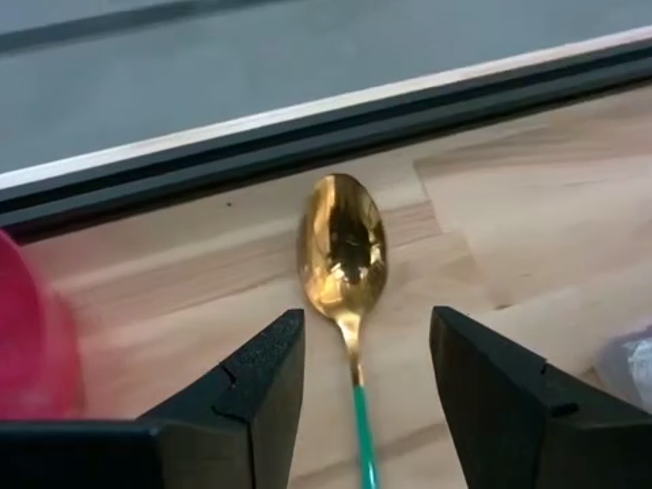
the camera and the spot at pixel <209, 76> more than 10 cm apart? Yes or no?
yes
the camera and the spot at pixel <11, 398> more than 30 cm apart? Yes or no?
no
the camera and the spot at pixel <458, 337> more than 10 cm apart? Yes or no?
no
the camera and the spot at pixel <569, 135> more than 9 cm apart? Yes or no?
yes
